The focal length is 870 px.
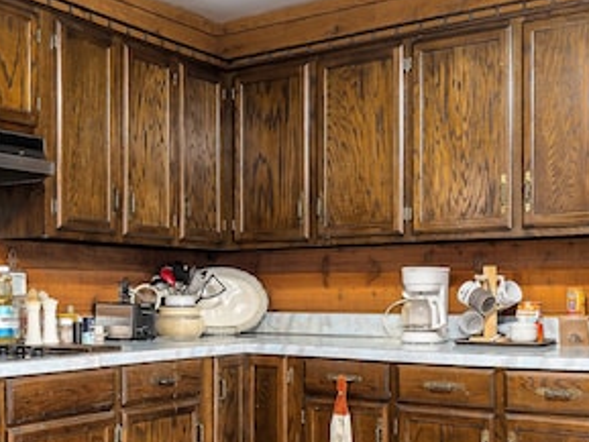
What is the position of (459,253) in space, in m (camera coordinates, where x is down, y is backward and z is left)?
(0.16, -4.07, -0.76)

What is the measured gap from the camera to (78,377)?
3022mm

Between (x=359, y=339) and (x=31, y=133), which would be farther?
(x=359, y=339)

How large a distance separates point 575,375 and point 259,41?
7.68 ft

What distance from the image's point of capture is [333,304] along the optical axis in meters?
4.47

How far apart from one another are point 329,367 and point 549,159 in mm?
1224

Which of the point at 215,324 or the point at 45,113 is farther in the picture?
the point at 215,324

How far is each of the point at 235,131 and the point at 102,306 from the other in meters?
1.18

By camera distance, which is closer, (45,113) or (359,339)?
(45,113)

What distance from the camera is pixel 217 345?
145 inches

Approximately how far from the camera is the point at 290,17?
4421 mm

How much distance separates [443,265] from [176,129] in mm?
1419

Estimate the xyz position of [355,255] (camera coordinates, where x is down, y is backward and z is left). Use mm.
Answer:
(179, -4426, -306)

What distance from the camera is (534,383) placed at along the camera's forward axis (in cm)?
315

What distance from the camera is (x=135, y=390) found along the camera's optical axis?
10.7ft

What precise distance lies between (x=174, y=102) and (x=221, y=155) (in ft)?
1.32

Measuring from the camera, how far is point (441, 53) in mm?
3882

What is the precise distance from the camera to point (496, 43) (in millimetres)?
3744

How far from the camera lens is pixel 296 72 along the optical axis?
14.1 feet

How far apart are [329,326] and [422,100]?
1.25 meters

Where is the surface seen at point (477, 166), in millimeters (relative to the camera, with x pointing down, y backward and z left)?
(-225, -3755, -768)
